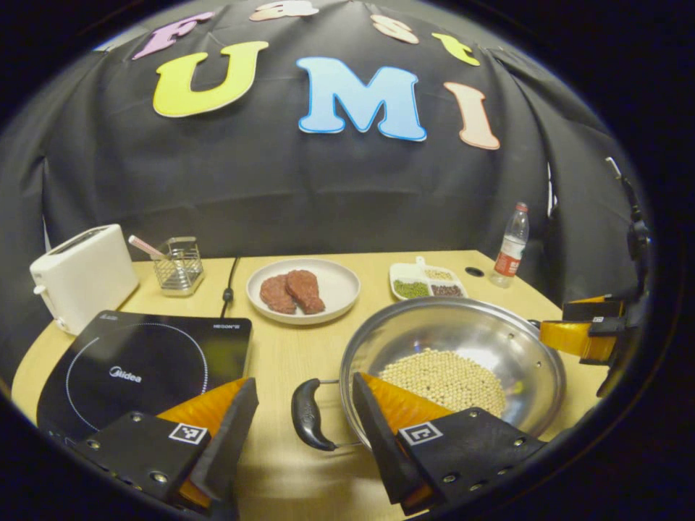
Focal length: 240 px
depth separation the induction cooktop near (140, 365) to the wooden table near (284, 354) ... 0.137 meters
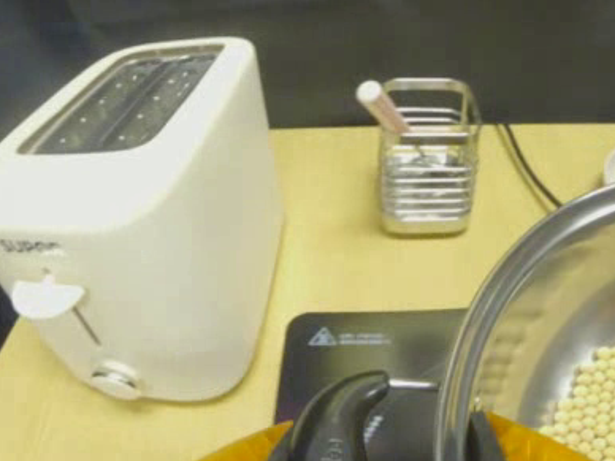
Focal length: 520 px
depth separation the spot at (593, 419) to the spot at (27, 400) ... 0.115 meters
